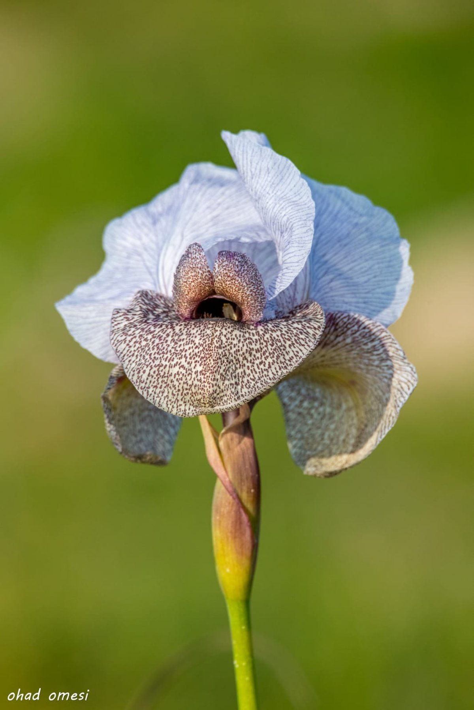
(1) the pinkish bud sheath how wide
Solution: 1.3 centimeters.
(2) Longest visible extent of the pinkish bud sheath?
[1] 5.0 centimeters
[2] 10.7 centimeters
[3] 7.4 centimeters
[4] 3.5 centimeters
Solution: [1]
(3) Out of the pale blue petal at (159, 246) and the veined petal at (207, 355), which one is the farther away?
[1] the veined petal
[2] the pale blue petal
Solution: [2]
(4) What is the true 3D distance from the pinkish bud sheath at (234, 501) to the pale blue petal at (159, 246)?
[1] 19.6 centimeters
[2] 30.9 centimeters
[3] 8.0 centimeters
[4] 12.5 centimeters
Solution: [3]
